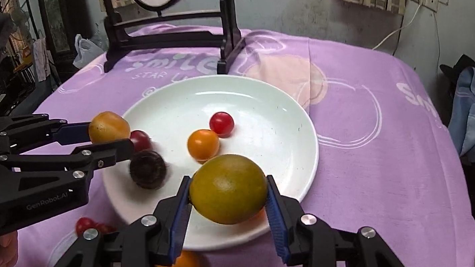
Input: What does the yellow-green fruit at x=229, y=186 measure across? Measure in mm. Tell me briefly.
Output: Measured across, the yellow-green fruit at x=229, y=186 comes to 37 mm.
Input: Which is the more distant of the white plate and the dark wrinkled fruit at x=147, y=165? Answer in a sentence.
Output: Of the pair the white plate and the dark wrinkled fruit at x=147, y=165, the one farther out is the white plate.
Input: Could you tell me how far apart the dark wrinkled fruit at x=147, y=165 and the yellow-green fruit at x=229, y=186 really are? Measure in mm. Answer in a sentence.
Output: The distance of the dark wrinkled fruit at x=147, y=165 from the yellow-green fruit at x=229, y=186 is about 144 mm.
